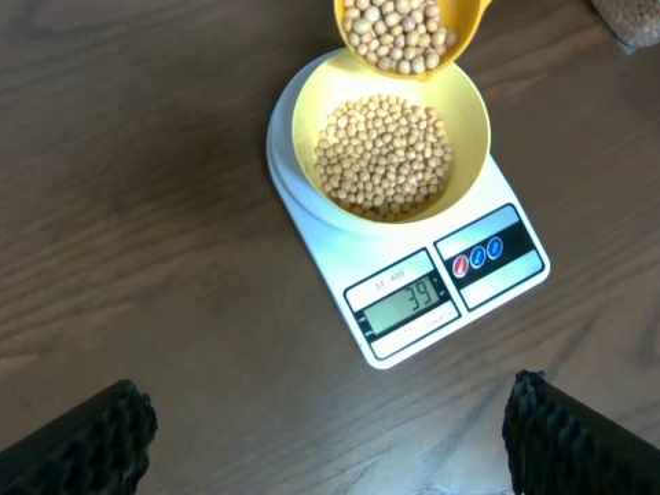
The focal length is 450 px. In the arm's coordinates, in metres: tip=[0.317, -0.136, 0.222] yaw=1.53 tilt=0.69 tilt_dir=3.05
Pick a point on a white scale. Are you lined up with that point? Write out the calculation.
White scale: pixel (414, 283)
Going straight down, the gripper lands at: (314, 369)
Offset right in the picture ≈ 0.069 m
Offset up in the picture ≈ 0.060 m
Picture right, in the arm's axes = (cos(yaw), sin(yaw)) = (cos(1.53), sin(1.53)) = (0.041, 0.999)
Picture up, in the arm's axes = (-sin(yaw), cos(yaw)) = (-0.999, 0.041)
Move = offset right × picture right + offset up × picture up = 0.069 × (0.041, 0.999) + 0.060 × (-0.999, 0.041) = (-0.057, 0.071) m
Goal = tip + move = (0.317, -0.136) + (-0.057, 0.071) = (0.260, -0.065) m
Length of the move = √((-0.057)² + 0.071²) = 0.091 m
Lined up (within 0.02 m)? 0.091 ≥ 0.02, so no
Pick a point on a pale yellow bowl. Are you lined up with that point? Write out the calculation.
Pale yellow bowl: pixel (341, 81)
Going straight down, the gripper lands at: (314, 369)
Offset right in the picture ≈ 0.013 m
Offset up in the picture ≈ 0.185 m
Picture right, in the arm's axes = (cos(yaw), sin(yaw)) = (cos(1.53), sin(1.53)) = (0.041, 0.999)
Picture up, in the arm's axes = (-sin(yaw), cos(yaw)) = (-0.999, 0.041)
Move = offset right × picture right + offset up × picture up = 0.013 × (0.041, 0.999) + 0.185 × (-0.999, 0.041) = (-0.184, 0.021) m
Goal = tip + move = (0.317, -0.136) + (-0.184, 0.021) = (0.133, -0.115) m
Length of the move = √((-0.184)² + 0.021²) = 0.185 m
Lined up (within 0.02 m)? 0.185 ≥ 0.02, so no
